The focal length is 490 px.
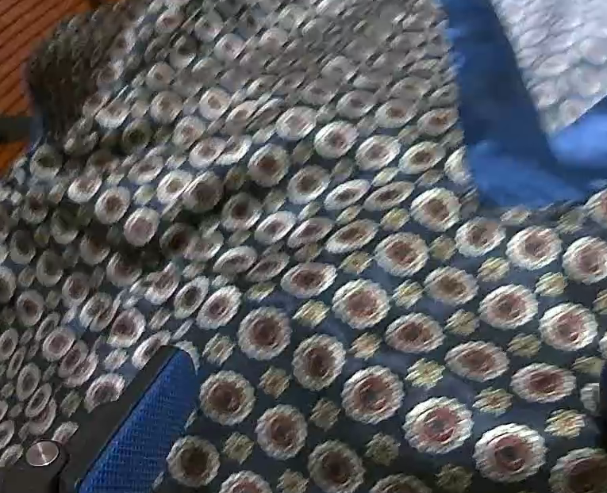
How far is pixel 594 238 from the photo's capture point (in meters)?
0.138

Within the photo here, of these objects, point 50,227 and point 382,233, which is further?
point 50,227

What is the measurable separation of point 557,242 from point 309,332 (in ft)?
0.275

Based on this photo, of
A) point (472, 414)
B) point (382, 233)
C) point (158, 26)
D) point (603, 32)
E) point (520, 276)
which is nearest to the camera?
point (472, 414)

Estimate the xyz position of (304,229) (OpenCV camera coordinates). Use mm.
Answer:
(0, -6, 184)

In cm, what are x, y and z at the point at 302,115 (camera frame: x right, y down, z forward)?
(-0.1, -5.9, 21.6)

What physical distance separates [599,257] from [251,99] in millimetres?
193

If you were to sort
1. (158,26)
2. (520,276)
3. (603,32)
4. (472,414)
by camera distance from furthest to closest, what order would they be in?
(158,26)
(603,32)
(520,276)
(472,414)

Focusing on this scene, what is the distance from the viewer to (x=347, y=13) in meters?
0.296

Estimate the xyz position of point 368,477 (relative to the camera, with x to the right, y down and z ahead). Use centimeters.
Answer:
(1.5, 6.1, 11.8)

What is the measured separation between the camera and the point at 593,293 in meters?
0.127

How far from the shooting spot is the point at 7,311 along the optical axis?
211 mm

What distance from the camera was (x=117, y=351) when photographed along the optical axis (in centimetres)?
16.5

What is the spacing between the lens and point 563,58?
20.3 cm

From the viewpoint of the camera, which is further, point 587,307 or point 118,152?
point 118,152

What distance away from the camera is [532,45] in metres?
0.218

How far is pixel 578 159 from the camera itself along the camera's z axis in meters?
0.161

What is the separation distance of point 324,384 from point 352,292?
32 mm

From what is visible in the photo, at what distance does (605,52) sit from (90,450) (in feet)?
0.855

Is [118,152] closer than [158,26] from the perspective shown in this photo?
Yes

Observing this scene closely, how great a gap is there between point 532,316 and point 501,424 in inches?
1.48

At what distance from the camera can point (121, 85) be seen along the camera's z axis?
0.829ft

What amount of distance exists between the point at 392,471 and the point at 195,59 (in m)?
0.247
